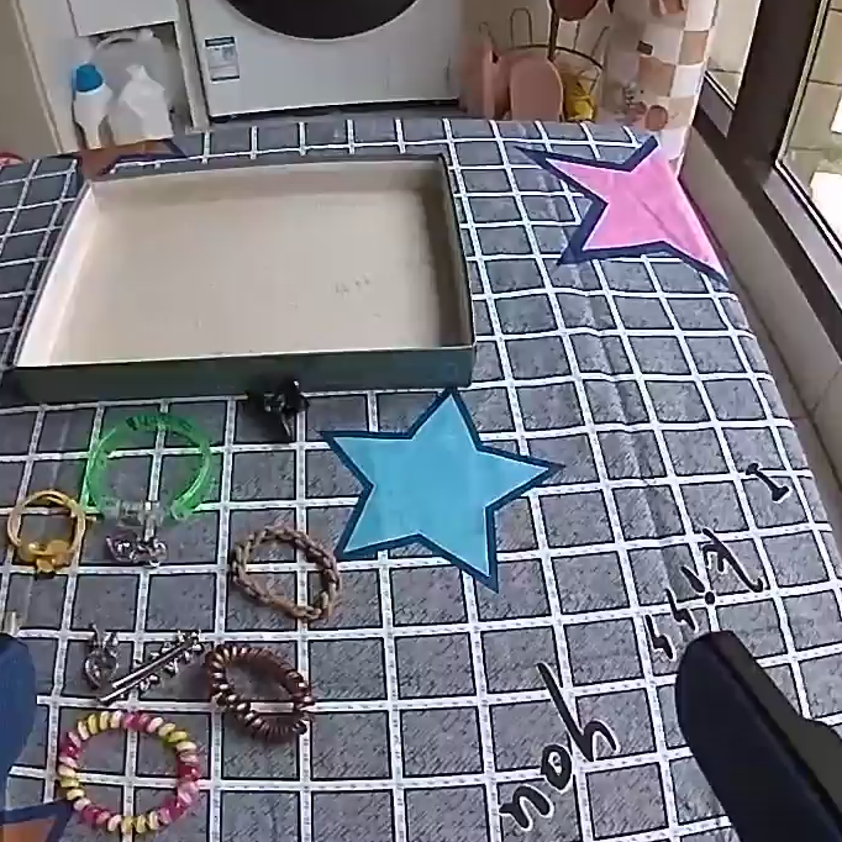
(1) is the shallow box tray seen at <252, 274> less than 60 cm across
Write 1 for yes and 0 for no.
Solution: 1
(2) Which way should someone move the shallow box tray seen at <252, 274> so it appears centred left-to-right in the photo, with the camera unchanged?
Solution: Right
